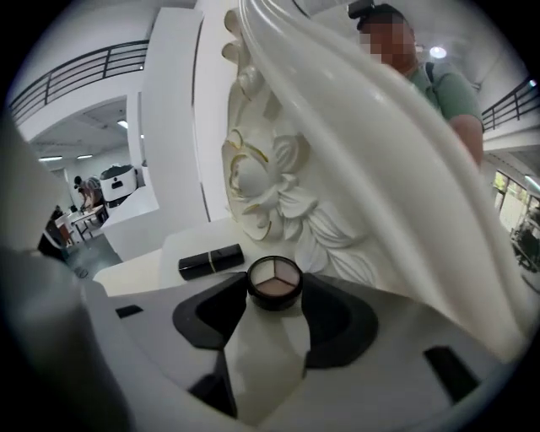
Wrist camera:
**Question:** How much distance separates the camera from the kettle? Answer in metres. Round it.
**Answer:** This photo doesn't show any kettle.

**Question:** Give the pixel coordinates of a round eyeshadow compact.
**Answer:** [274, 283]

